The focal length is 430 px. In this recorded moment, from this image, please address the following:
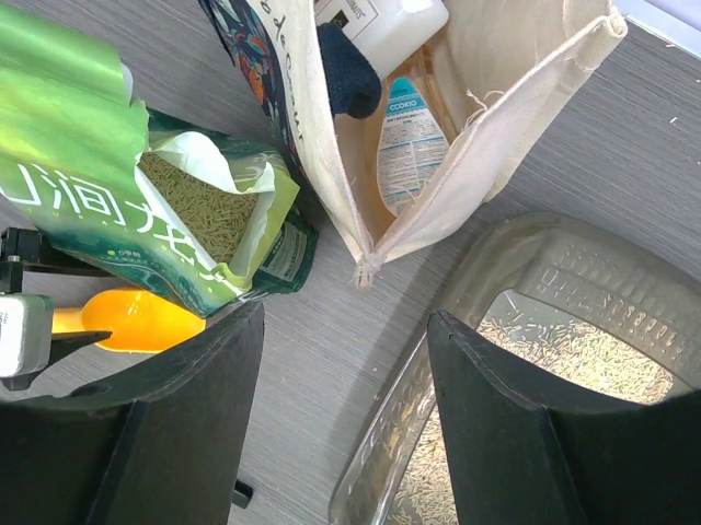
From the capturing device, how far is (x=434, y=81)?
0.381 metres

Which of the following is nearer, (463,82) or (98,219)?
(98,219)

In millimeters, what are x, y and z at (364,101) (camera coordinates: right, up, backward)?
(5, 66, -176)

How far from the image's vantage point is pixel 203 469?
90 millimetres

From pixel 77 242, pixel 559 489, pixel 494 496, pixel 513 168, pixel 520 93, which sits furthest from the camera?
pixel 513 168

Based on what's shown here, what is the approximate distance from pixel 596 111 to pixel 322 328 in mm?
337

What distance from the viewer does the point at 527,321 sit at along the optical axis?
0.408 metres

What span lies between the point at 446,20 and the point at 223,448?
341 mm

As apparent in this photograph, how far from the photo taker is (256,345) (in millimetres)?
139

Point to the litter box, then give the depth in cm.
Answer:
(570,273), 33.4 cm

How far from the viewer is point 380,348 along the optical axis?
42.2 cm

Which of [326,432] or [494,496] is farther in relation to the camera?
[326,432]

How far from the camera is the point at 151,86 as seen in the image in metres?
0.430

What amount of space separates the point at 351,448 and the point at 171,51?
17.24 inches

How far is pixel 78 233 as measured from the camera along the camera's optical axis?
25.5 centimetres

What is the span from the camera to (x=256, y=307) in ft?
0.467

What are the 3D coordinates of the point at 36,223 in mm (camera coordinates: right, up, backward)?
(-192, 23, -258)

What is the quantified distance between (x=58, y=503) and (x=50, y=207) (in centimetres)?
23.3
